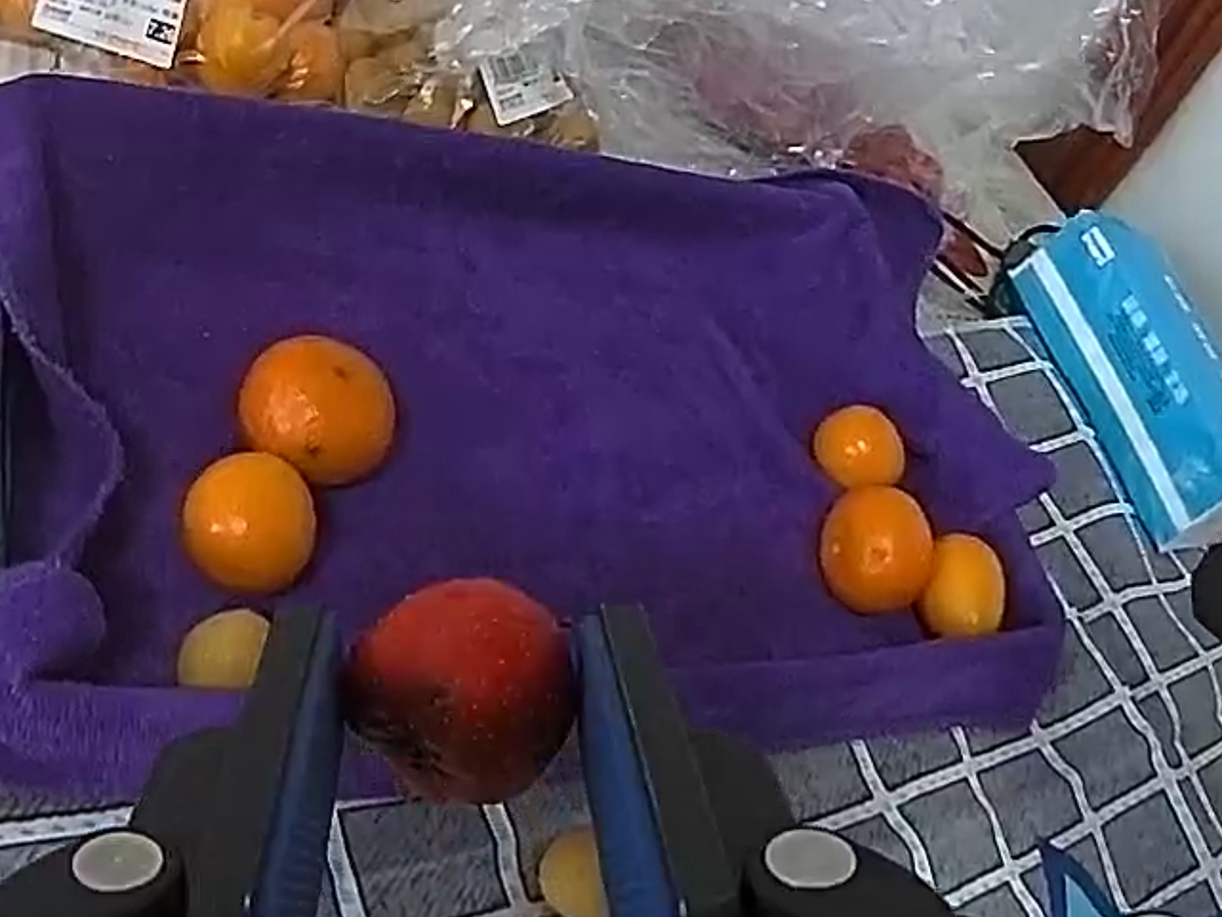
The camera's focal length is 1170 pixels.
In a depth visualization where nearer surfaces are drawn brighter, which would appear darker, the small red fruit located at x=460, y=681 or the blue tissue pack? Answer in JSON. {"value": "the blue tissue pack"}
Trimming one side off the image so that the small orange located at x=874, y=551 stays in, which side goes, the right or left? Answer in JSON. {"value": "left"}
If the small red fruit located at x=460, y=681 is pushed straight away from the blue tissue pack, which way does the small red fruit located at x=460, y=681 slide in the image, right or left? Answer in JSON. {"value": "left"}
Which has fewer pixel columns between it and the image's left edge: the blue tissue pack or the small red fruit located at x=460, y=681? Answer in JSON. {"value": "the small red fruit"}
